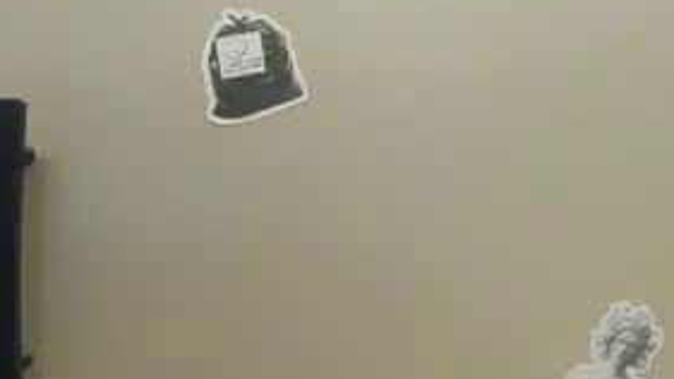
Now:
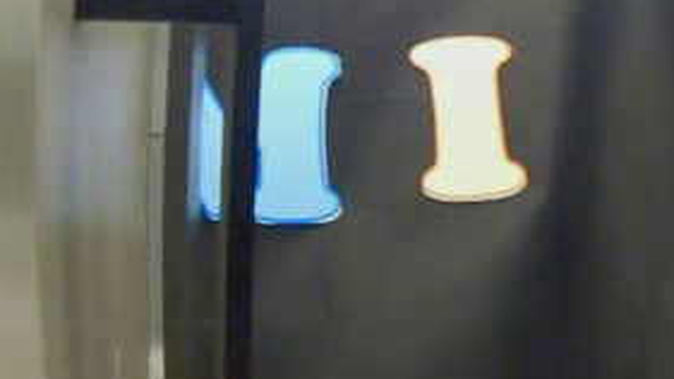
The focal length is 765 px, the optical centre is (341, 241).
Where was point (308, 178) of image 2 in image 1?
hidden
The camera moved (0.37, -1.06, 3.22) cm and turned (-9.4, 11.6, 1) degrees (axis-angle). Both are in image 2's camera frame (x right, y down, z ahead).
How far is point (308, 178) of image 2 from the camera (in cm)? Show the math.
In image 1: hidden, so can't triangulate
Depth ~ 104.2 cm
